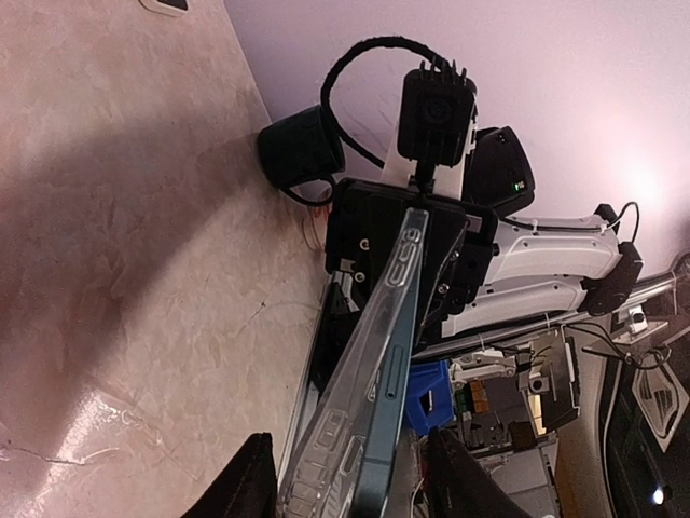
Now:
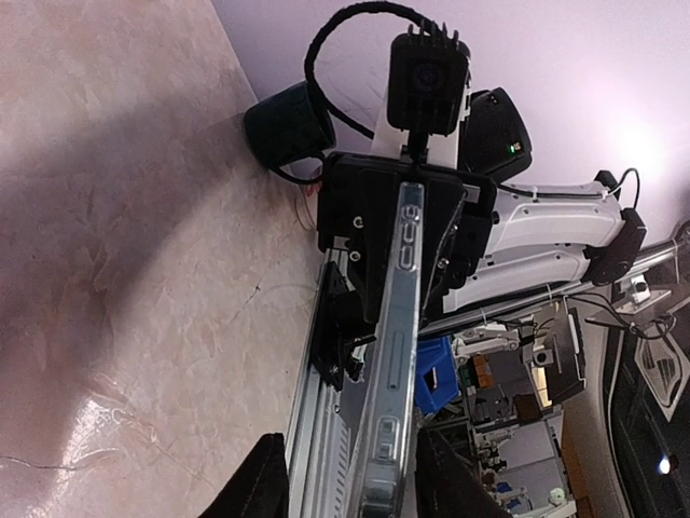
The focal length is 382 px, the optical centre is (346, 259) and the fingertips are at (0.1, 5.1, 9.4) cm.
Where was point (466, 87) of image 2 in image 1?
[472, 122]
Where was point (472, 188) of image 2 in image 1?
[475, 218]
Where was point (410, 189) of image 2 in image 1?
[414, 214]
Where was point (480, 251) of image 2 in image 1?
[480, 279]
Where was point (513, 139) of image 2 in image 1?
[518, 178]
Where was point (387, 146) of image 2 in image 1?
[396, 175]
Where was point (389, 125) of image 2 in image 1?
[399, 155]
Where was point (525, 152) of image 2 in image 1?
[528, 190]
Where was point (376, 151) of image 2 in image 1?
[386, 179]
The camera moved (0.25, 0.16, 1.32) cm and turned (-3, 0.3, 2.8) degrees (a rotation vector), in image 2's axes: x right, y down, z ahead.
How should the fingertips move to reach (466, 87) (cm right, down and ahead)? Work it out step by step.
In image 1: (472, 122)
Lens distortion: too large to triangulate
Depth ≈ 16.4 cm
Right of the camera ≈ 5.7 cm
Down from the camera ≈ -8.2 cm
From the fingertips = (right, down, depth) - fingertips = (5.7, -8.2, 16.4) - (0.1, 5.1, 9.4) = (5.6, -13.3, 7.0) cm
Would closing now pinch that exact spot? no
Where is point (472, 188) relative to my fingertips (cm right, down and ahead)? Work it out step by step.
In image 1: (475, 218)
Lens distortion: small
With the camera's turn undone = (475, 218) rotated by (3, -0.3, -2.8) degrees = (471, 191)
Parallax in y = 191 - 188 = 3 px, too small to triangulate
Depth ≈ 20.9 cm
Right of the camera ≈ 7.3 cm
Down from the camera ≈ -4.1 cm
From the fingertips = (right, down, depth) - fingertips = (7.3, -4.1, 20.9) - (0.1, 5.1, 9.4) = (7.2, -9.2, 11.5) cm
Would closing now pinch that exact spot? no
